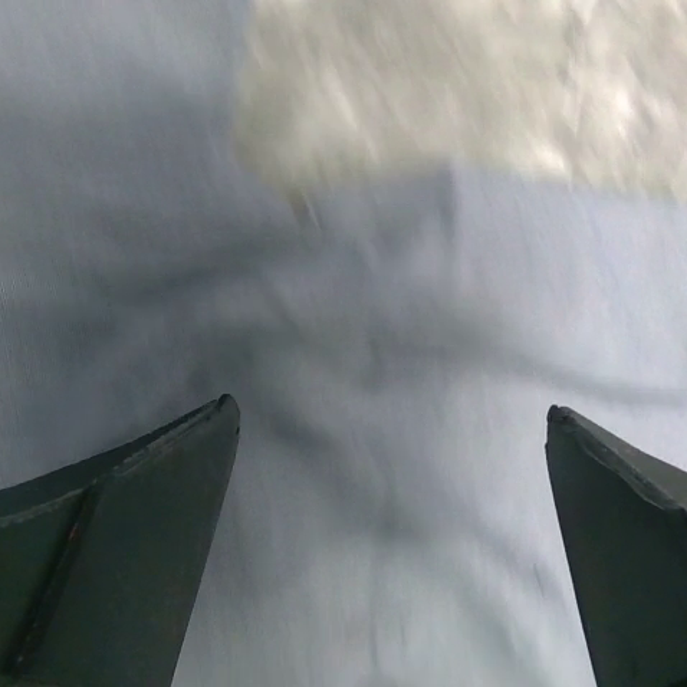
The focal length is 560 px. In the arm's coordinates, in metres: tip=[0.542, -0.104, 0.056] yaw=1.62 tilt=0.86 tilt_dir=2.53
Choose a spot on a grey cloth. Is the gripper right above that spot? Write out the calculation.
Grey cloth: at (395, 329)
Going straight down, the gripper lands at: (328, 382)
Gap right in the picture ≈ 0.025 m
Gap up in the picture ≈ 0.015 m
Picture right, in the arm's axes = (cos(yaw), sin(yaw)) = (cos(1.62), sin(1.62)) = (-0.049, 0.999)
Picture up, in the arm's axes = (-sin(yaw), cos(yaw)) = (-0.999, -0.049)
Move = gap right × picture right + gap up × picture up = 0.025 × (-0.049, 0.999) + 0.015 × (-0.999, -0.049) = (-0.016, 0.024) m
New position = tip + move = (0.542, -0.104) + (-0.016, 0.024) = (0.526, -0.080) m
Length of the move = √((-0.016)² + 0.024²) = 0.029 m
Lined up (within 0.02 m)? 0.029 ≥ 0.02, so no
